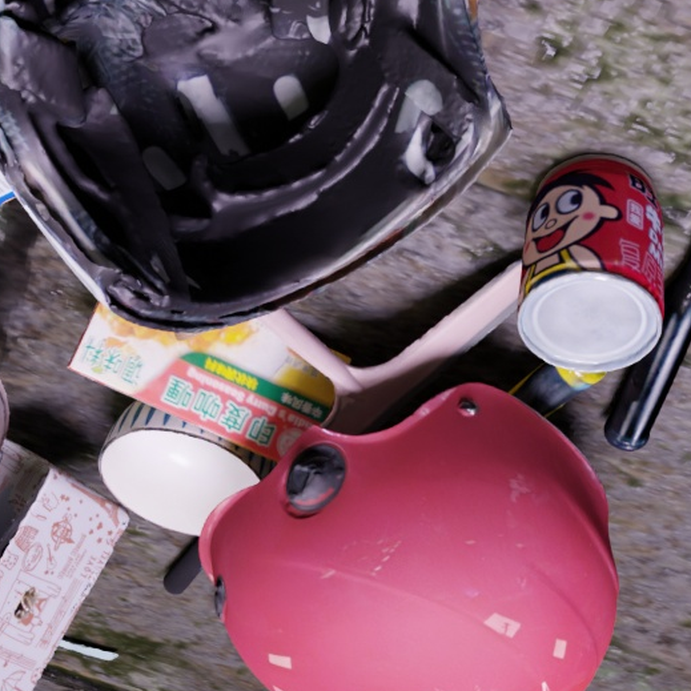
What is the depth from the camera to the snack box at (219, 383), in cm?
74.1
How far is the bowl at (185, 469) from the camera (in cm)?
81.5
